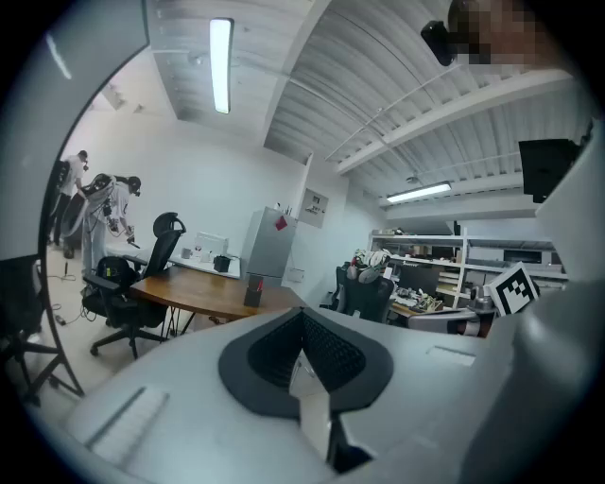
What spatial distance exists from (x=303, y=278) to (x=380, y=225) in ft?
8.515

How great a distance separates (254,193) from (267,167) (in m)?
0.517

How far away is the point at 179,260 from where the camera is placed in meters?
0.937

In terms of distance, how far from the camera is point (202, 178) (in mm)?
1823

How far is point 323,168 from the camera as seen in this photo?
2.550 m

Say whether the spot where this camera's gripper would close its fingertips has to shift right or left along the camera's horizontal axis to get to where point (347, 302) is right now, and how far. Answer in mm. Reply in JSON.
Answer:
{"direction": "right", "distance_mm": 477}

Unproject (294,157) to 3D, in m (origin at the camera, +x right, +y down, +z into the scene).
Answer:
(-0.160, -1.605, 2.541)

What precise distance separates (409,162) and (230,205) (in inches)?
120.04

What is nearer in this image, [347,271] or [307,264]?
[347,271]

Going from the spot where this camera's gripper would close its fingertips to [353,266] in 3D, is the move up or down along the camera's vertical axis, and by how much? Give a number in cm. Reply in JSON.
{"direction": "down", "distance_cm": 18.4}

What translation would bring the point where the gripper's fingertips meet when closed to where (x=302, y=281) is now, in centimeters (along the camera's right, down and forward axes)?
(-2.0, 66.1, 230.7)

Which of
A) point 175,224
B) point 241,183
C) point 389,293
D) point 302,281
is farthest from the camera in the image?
point 302,281

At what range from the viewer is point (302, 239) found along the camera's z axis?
2404 mm

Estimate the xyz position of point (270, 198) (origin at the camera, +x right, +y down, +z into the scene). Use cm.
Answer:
(-53.4, -70.6, 231.1)

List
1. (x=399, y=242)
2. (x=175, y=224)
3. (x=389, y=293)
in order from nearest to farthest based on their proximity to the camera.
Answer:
(x=389, y=293)
(x=175, y=224)
(x=399, y=242)

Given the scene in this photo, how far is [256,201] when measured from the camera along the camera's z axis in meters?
2.212

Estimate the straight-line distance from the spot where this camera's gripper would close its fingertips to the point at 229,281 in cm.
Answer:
105.4

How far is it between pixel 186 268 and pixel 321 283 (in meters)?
2.209

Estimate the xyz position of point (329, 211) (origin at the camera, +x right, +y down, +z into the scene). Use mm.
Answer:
(499, -541, 2617)

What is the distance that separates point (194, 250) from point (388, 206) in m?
4.451

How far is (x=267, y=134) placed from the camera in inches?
86.46

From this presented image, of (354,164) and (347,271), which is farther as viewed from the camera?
(354,164)

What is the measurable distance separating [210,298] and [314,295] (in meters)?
2.163

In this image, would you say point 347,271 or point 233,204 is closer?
point 347,271

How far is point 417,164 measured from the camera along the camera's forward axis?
189.9 centimetres

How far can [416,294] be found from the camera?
1736 millimetres

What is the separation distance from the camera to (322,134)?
6.533ft
